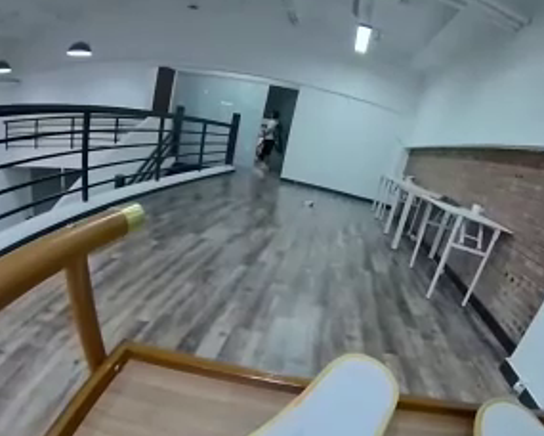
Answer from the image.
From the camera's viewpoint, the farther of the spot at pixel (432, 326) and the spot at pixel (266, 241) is the spot at pixel (266, 241).
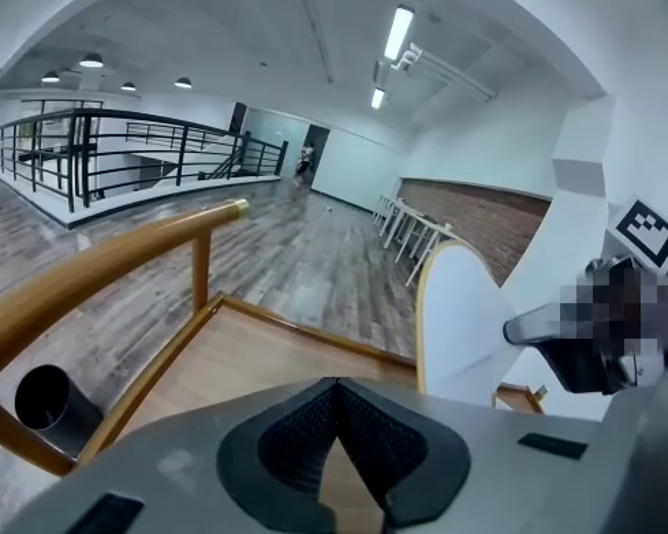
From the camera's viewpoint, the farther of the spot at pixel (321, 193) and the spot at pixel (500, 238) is the spot at pixel (321, 193).
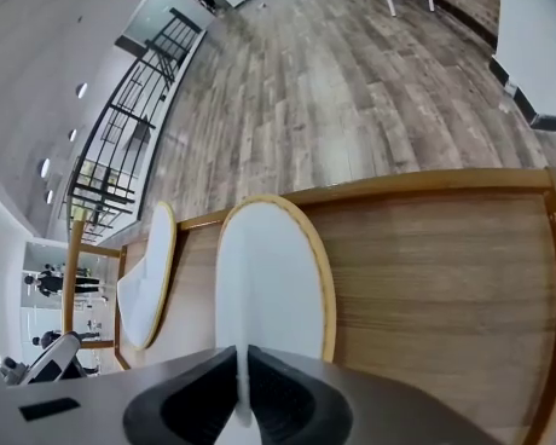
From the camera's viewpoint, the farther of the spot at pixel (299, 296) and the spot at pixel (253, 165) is the spot at pixel (253, 165).
